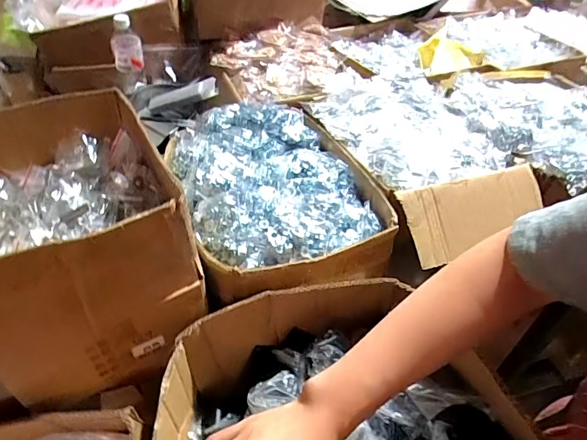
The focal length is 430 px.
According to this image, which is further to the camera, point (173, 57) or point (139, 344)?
point (173, 57)

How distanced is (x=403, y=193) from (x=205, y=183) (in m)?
0.287

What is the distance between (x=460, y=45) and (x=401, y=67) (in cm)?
15.8

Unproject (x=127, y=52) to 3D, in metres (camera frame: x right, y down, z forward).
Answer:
(-0.343, -0.345, 0.854)

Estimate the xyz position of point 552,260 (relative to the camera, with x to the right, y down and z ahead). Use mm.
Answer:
(202, 32, 350)

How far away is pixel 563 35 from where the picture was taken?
43.88 inches

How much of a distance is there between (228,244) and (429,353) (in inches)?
10.65

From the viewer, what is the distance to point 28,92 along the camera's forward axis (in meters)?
0.918

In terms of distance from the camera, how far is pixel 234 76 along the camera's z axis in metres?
0.864

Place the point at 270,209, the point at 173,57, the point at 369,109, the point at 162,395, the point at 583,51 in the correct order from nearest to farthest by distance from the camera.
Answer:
1. the point at 162,395
2. the point at 270,209
3. the point at 369,109
4. the point at 173,57
5. the point at 583,51

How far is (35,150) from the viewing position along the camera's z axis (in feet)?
1.984

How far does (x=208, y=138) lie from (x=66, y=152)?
217mm

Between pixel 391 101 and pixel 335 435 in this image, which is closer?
pixel 335 435

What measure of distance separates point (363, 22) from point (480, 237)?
0.683m

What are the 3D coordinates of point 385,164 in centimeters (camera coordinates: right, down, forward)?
(14.1, -8.6, 67.5)

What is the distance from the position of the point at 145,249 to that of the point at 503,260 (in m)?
0.344

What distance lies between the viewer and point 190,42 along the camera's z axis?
0.945m

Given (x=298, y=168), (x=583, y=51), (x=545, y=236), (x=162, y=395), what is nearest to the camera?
(x=545, y=236)

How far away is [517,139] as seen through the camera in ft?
2.364

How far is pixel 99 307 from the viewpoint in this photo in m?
0.449

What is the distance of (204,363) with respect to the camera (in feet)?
1.816

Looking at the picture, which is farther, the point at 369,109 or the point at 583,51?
the point at 583,51

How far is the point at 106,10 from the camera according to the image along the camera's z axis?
89.1 cm
